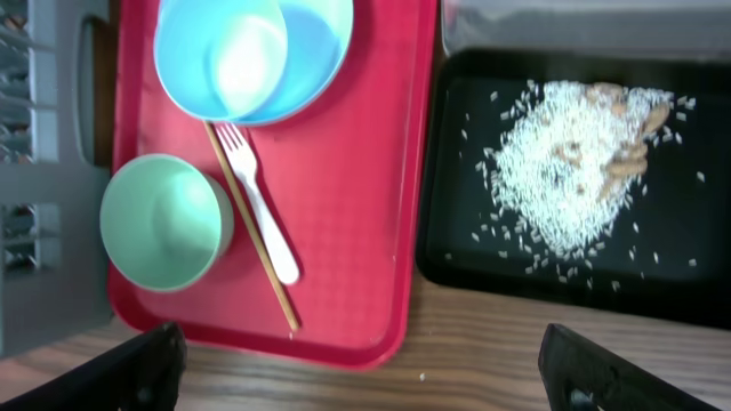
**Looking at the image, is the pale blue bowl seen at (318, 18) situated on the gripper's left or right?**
left

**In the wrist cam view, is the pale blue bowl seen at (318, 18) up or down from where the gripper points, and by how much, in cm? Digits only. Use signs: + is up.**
8.6

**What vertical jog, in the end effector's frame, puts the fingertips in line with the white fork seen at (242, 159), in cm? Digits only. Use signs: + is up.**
-3.4

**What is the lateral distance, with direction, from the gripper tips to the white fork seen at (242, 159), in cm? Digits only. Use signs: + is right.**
-11.4

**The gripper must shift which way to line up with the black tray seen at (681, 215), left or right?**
right

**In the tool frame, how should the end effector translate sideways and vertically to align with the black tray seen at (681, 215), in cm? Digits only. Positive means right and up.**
25.6, -5.9

